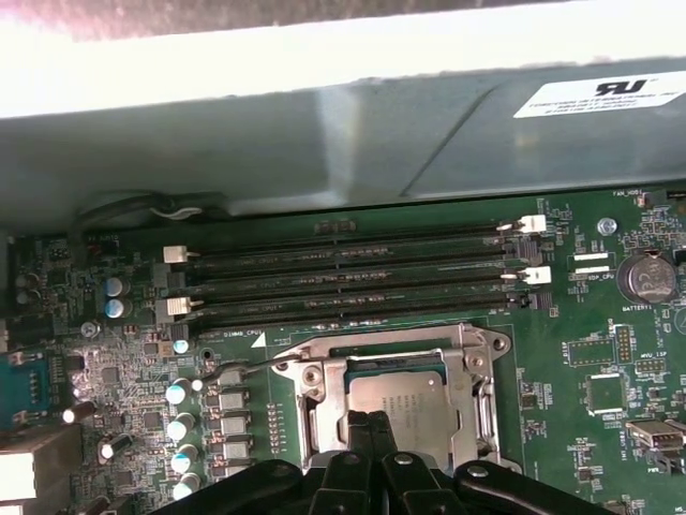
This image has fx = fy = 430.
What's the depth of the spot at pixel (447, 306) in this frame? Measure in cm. 18.1
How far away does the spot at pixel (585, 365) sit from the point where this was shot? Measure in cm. 18.3
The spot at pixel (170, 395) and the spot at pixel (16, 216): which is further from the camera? spot at pixel (170, 395)
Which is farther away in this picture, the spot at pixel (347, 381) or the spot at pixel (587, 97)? spot at pixel (347, 381)
